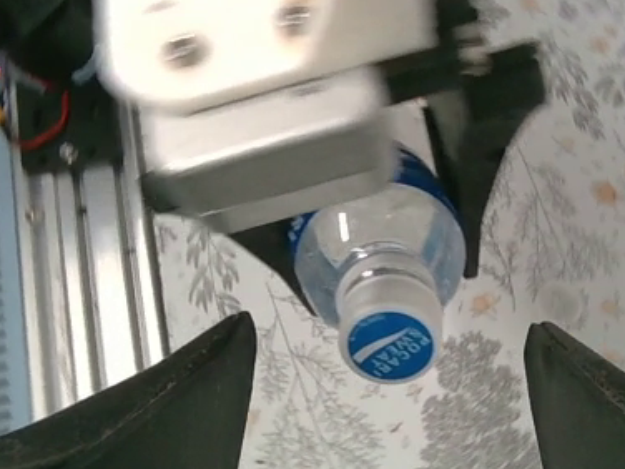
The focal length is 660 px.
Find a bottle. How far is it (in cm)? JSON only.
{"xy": [378, 256], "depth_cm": 20.2}
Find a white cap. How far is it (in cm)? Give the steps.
Pixel: (388, 310)
Edges: (390, 270), (390, 383)
Apparent size = 383 − 270 = 113 px
True size ≈ 3.3 cm
Distance = focal length × true size ÷ apparent size = 660 × 3.3 ÷ 113 = 19.3 cm
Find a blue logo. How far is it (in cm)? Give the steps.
Pixel: (391, 345)
Edges: (348, 346), (434, 346)
Apparent size = 434 − 348 = 86 px
True size ≈ 2.4 cm
Distance = focal length × true size ÷ apparent size = 660 × 2.4 ÷ 86 = 18.4 cm
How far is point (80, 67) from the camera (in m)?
0.486
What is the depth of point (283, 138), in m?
0.108
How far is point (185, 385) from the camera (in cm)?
10.1
